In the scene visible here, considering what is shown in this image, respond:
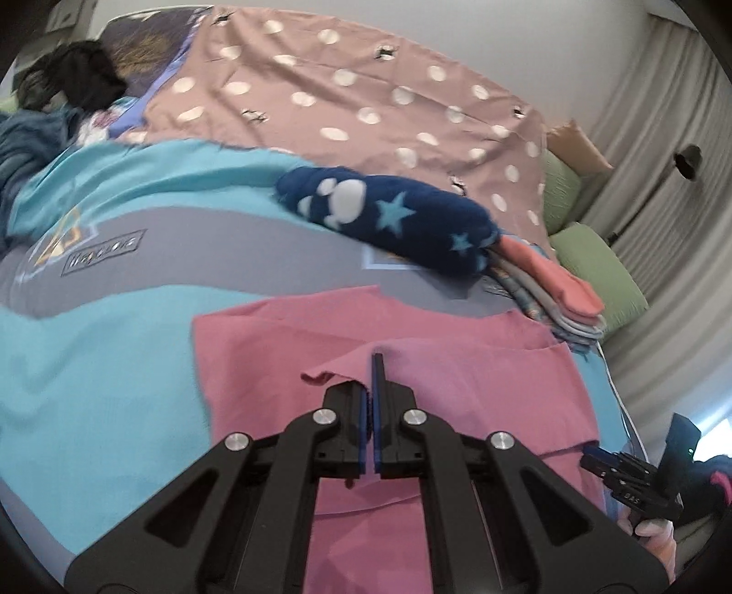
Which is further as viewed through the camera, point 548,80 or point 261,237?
point 548,80

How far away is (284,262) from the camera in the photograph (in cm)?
27.3

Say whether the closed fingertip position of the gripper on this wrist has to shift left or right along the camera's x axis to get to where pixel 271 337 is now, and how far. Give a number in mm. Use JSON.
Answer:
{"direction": "left", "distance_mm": 70}

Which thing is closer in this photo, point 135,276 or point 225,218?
point 135,276

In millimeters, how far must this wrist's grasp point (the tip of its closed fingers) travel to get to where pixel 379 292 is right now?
152

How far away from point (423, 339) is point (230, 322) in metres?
0.157

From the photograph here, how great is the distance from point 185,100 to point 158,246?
0.620 meters

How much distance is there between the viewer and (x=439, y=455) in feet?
0.200

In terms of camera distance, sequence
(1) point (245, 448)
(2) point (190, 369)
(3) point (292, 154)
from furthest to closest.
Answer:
1. (3) point (292, 154)
2. (2) point (190, 369)
3. (1) point (245, 448)

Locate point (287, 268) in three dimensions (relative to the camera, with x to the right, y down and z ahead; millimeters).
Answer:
(-77, -20, 267)

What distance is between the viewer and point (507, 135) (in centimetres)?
87.2

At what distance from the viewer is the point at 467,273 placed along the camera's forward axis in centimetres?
34.9

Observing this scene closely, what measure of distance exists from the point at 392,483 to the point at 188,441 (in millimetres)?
135

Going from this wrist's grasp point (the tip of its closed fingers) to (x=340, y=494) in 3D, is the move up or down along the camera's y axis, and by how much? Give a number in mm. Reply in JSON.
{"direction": "down", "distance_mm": 92}

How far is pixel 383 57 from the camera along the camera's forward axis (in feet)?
2.335

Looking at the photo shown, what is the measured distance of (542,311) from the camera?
0.351 meters

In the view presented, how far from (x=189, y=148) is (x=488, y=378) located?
586 mm

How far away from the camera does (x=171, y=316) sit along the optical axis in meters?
0.186

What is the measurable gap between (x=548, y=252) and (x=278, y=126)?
0.942m

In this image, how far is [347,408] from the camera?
0.288 ft

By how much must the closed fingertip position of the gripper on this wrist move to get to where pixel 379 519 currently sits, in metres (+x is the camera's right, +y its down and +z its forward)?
(0.009, 0.112, 0.003)

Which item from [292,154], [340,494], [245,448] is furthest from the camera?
[292,154]

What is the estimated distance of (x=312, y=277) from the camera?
0.883 ft

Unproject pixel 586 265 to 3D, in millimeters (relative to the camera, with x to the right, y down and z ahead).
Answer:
(932, -98, 919)

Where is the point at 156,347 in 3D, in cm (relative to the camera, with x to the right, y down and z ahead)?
(-15.7, 4.4, 16.5)

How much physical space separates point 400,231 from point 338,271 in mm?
109
